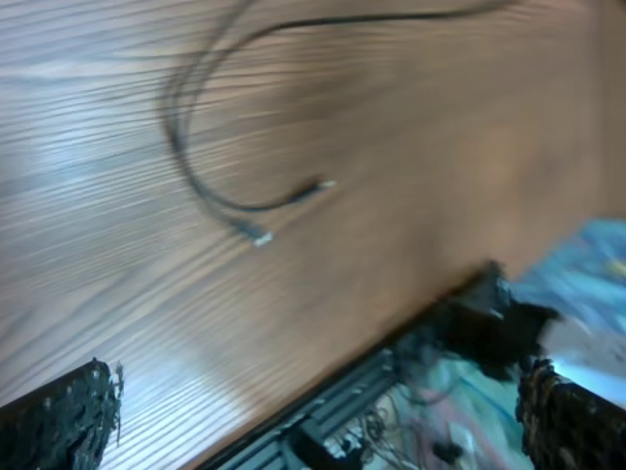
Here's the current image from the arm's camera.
Given the spot at (531, 349) and the spot at (597, 371), return the one closer to the camera.
the spot at (597, 371)
Given the spot at (597, 76) and the spot at (55, 196), return the one closer to the camera.
the spot at (55, 196)
Given the spot at (278, 261) and the spot at (154, 38), return the one closer to the camera.
the spot at (154, 38)
Quick one: depth of the spot at (277, 323)?
17.3 inches
